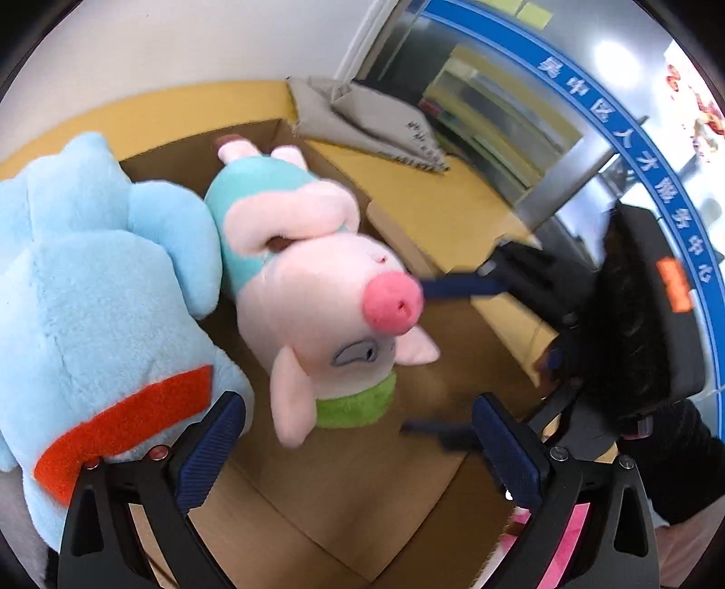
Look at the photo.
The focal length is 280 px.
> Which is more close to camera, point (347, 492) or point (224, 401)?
point (224, 401)
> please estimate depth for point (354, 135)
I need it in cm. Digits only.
41.3
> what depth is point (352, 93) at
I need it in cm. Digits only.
42.9
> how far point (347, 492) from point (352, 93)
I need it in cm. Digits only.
61.7
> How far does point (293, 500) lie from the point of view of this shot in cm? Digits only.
15.9
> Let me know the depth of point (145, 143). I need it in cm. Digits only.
25.8
